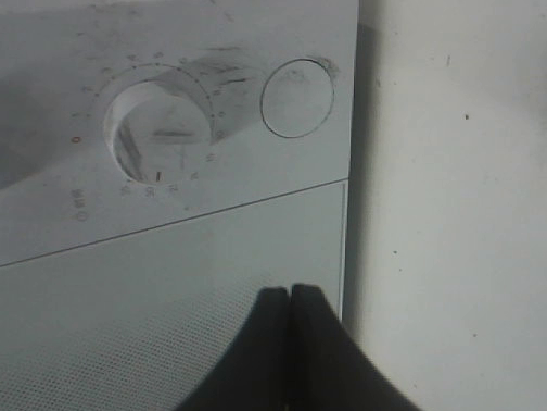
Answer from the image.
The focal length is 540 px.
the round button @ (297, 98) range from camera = 9.2 in
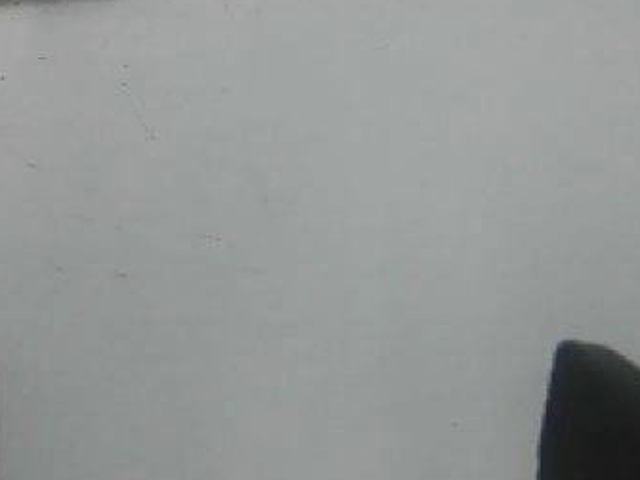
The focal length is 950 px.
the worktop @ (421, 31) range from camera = 20.2 in
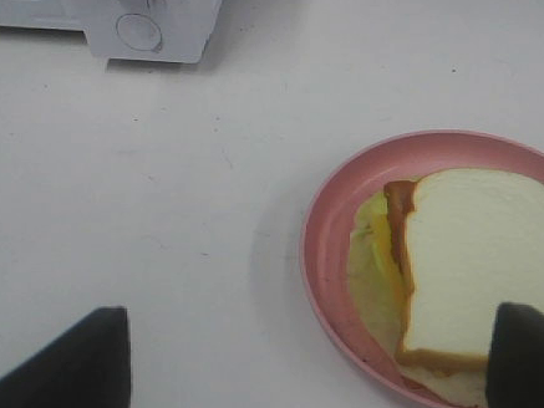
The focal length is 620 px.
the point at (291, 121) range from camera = 19.8 in
